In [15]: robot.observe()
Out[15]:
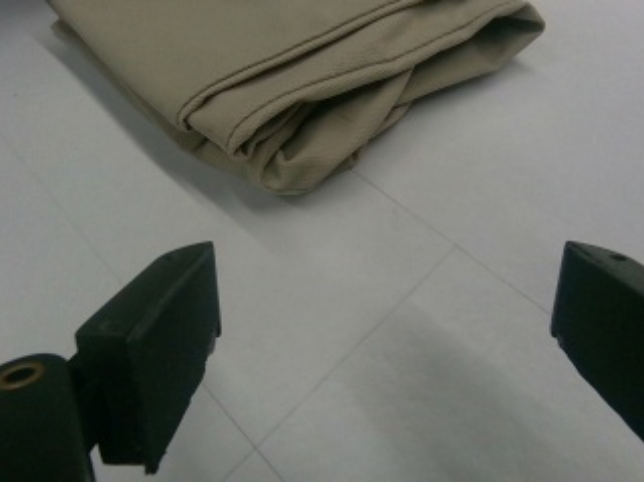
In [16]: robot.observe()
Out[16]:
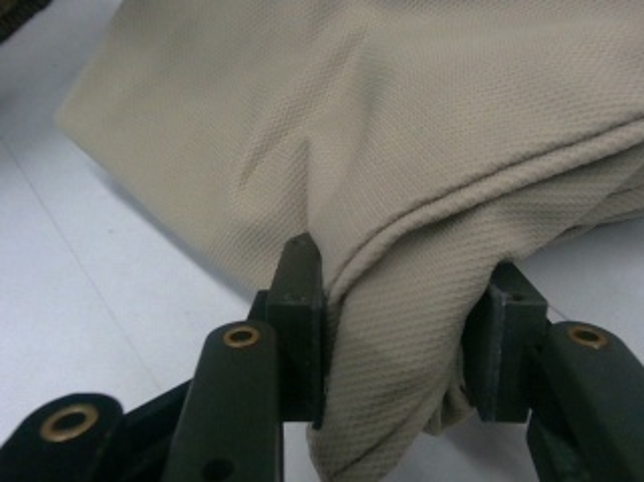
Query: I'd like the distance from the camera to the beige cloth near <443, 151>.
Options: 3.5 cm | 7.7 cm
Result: 7.7 cm
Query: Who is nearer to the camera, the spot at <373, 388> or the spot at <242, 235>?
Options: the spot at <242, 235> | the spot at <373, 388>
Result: the spot at <373, 388>
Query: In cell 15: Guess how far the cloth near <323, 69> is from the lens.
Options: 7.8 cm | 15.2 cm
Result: 15.2 cm
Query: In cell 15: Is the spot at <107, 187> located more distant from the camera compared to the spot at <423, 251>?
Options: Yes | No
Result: Yes
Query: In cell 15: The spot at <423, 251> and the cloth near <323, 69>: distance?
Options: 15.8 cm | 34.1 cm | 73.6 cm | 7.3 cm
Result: 7.3 cm
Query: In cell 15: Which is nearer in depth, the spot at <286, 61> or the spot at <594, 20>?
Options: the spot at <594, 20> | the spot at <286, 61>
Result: the spot at <286, 61>
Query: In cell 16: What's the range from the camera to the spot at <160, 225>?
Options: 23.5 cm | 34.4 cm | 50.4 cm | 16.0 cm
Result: 16.0 cm
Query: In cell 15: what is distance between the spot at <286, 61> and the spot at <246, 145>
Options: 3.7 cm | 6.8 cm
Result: 3.7 cm
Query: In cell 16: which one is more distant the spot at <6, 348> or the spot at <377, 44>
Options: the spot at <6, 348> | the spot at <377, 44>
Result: the spot at <6, 348>
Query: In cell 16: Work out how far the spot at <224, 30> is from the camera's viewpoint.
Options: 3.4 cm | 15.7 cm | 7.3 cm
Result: 15.7 cm
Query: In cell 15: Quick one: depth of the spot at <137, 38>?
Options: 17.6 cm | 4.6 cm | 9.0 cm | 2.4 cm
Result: 17.6 cm
